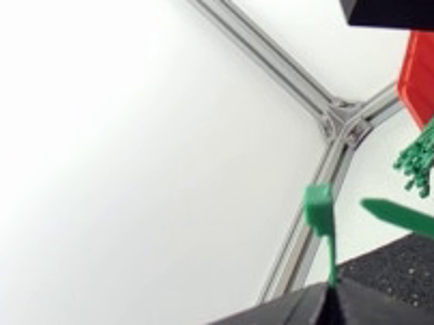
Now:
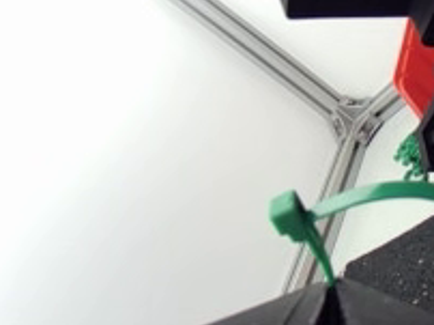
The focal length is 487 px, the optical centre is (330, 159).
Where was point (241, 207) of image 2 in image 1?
[230, 206]
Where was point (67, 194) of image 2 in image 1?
[54, 175]
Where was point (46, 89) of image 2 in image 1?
[39, 64]
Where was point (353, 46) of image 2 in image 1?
[350, 48]
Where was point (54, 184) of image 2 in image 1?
[41, 163]
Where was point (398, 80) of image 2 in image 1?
[401, 89]
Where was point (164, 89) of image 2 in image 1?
[158, 75]
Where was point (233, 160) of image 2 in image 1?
[222, 153]
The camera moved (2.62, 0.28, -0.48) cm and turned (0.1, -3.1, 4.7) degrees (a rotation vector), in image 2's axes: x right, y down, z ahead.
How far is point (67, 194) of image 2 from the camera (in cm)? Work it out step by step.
Match in image 1: (54, 175)
Lens distortion: too large to triangulate
Depth by eye: about 56.4 cm
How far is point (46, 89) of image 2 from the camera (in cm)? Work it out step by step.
Match in image 1: (39, 64)
Lens distortion: too large to triangulate
Depth by eye: about 61.2 cm
